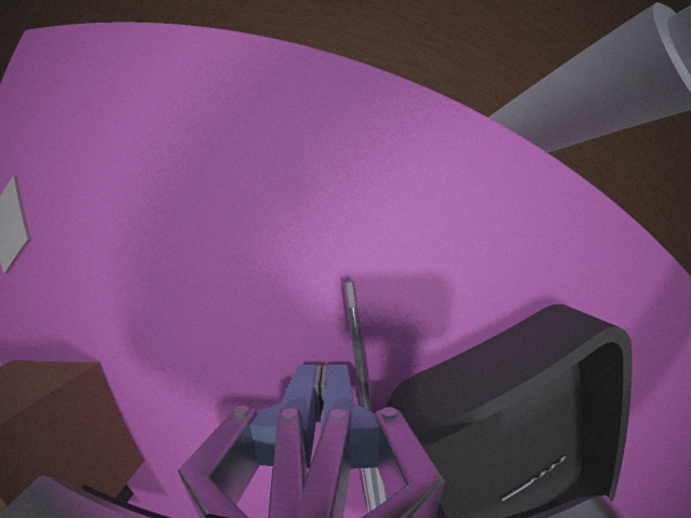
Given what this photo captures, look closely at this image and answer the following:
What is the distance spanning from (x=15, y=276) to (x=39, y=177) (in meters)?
0.075

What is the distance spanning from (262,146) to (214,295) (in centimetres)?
6.8

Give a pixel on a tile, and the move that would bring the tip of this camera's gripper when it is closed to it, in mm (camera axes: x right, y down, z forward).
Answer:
[12,225], offset (-213, -75, -4)

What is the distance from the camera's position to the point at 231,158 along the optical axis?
0.121m

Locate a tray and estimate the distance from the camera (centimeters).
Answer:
(530, 425), 13.3 centimeters

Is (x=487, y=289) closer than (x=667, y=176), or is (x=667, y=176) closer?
(x=487, y=289)

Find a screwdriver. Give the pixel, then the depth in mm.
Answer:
[369,475], 125 mm

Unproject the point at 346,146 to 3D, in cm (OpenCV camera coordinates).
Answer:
(0.0, -4.6, 12.1)

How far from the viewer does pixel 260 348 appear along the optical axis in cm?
13.0

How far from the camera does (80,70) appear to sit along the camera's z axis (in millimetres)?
113

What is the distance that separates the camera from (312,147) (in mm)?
121

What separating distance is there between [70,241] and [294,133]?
139 millimetres

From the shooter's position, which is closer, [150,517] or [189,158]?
[150,517]

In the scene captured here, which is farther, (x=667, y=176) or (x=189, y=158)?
(x=667, y=176)

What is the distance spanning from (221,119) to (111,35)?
0.110 m

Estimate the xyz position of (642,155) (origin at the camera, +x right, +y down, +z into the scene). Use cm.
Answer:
(142.1, -49.3, 93.4)

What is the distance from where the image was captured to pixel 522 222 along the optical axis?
12.4 cm

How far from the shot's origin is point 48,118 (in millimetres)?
116

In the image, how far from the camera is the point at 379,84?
118 millimetres

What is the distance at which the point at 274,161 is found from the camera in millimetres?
122
